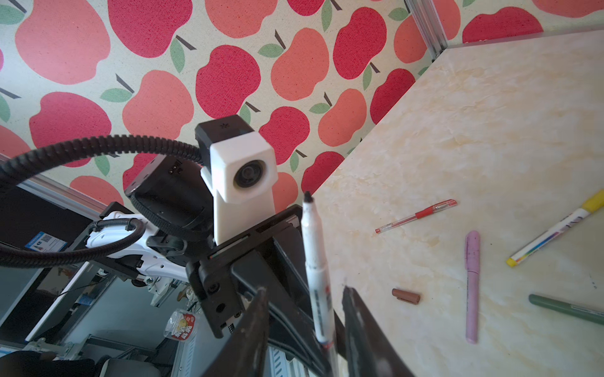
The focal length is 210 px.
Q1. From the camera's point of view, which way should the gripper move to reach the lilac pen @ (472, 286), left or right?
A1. right

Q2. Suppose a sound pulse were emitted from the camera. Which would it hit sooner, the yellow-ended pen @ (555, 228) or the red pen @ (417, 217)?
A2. the yellow-ended pen

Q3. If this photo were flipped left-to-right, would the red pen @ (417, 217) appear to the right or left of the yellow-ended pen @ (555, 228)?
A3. right

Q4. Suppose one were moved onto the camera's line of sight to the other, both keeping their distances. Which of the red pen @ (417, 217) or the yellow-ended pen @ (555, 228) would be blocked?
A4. the red pen

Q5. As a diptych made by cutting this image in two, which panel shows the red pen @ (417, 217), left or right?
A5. right

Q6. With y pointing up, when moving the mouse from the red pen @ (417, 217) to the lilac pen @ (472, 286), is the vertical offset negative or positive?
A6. negative

